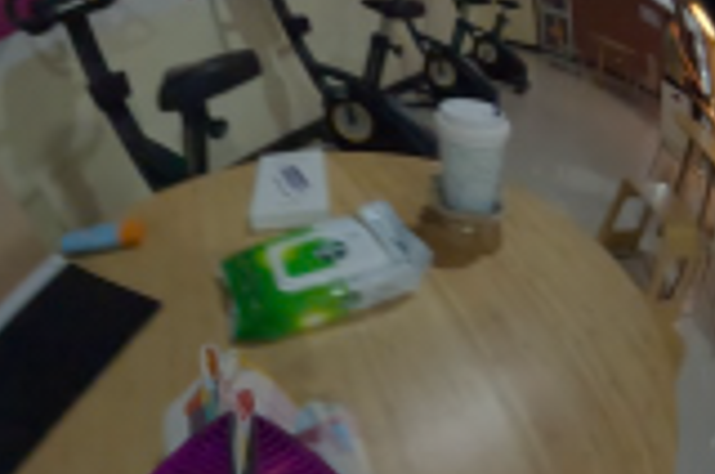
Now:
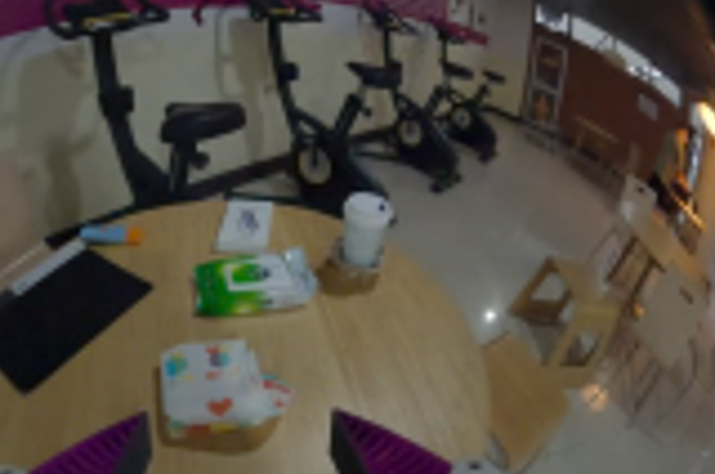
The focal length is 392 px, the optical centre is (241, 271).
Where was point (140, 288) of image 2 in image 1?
[142, 310]
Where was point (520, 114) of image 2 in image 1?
[538, 42]
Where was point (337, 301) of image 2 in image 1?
[458, 276]
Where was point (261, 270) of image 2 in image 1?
[330, 247]
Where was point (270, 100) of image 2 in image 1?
[287, 63]
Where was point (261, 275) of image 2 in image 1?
[332, 255]
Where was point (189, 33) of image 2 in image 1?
[181, 7]
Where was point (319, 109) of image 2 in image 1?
[342, 62]
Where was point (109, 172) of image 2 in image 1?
[126, 173]
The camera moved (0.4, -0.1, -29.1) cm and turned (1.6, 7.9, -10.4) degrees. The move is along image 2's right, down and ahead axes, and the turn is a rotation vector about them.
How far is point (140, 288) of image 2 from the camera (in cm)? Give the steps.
Match in image 1: (142, 310)
Lens distortion: small
Without the rotation = (142, 310) rotated by (-1.6, -7.9, 10.4) degrees = (75, 299)
Parallax in x = 75 - 140 = -65 px
Pixels from centre = 75 - 241 = -166 px
Depth = (focal length * move right - pixels from centre * move ahead) / parallax = (392 * 0.4 - (-166) * (-29.1)) / (-65) = (156.8 - 4830.6) / (-65) = -4673.8 / (-65) = 71.9 cm
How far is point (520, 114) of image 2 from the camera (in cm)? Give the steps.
Match in image 1: (538, 42)
Lens distortion: too large to triangulate
Depth: about 545.9 cm
